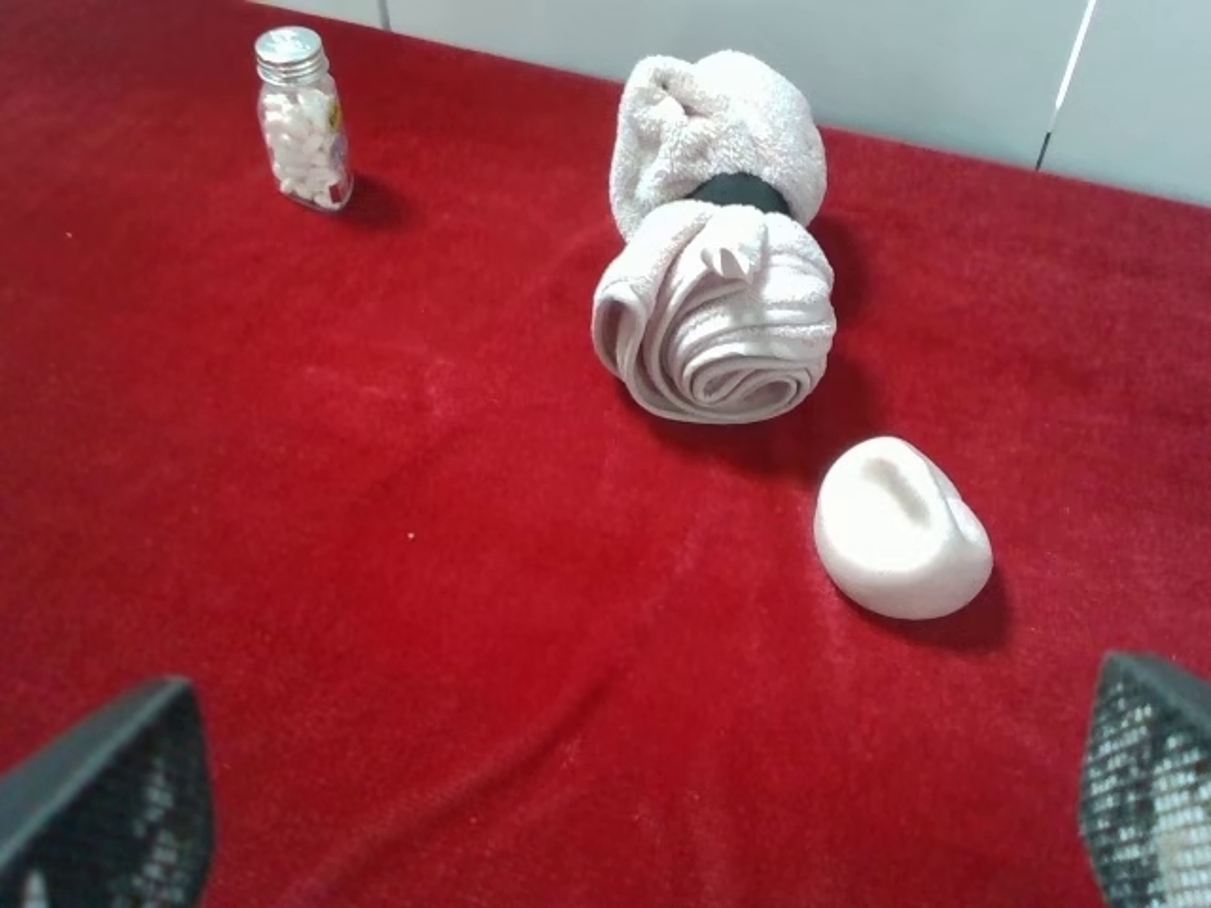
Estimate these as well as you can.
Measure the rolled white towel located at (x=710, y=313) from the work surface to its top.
0.097 metres
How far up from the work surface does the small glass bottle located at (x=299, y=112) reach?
0.080 metres
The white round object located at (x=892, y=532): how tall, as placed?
0.051 metres
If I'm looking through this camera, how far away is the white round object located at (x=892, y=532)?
0.426 metres
